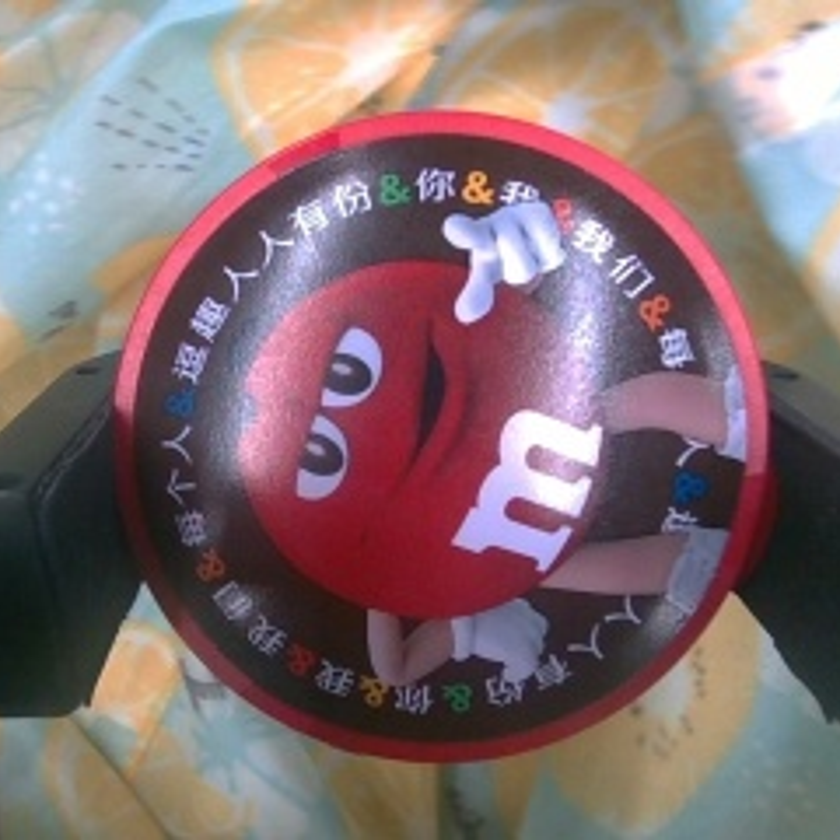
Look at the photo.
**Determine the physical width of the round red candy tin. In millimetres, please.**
about 69 mm

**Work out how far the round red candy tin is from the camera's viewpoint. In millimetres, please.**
about 79 mm

